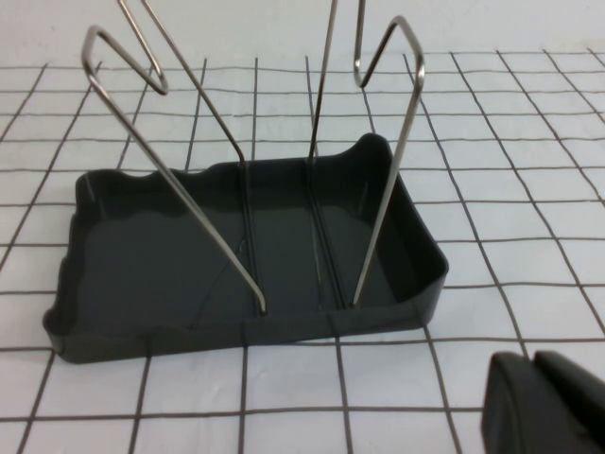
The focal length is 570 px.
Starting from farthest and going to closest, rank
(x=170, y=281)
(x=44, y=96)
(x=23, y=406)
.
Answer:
(x=44, y=96) > (x=170, y=281) > (x=23, y=406)

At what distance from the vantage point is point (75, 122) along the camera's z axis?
464 mm

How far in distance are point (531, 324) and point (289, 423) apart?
149mm

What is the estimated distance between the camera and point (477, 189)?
41.6cm

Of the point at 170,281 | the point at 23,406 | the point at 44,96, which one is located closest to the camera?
the point at 23,406

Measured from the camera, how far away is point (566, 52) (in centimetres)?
59.1

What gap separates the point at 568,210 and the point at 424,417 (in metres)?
0.209

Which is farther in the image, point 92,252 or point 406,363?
point 92,252

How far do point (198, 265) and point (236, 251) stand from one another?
2.6 cm

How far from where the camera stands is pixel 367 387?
28.6 centimetres

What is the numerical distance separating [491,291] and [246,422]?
0.164 metres

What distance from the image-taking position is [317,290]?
1.104ft

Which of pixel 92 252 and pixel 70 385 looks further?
pixel 92 252

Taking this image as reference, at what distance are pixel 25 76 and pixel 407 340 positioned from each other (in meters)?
0.418

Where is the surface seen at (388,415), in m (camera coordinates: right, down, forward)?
(0.042, 0.084, 0.275)

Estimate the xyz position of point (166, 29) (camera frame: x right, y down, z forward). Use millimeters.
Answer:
(-126, -198, 545)

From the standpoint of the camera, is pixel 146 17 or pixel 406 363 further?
pixel 146 17

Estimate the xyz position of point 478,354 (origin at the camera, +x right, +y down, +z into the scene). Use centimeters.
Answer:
(9.4, 6.1, 30.5)

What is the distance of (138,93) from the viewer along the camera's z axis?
503 millimetres

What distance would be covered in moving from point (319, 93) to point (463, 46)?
186 mm

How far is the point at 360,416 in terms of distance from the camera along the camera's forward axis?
0.274 meters

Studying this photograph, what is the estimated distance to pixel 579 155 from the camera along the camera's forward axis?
45.8 cm

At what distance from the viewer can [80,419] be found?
0.880 feet
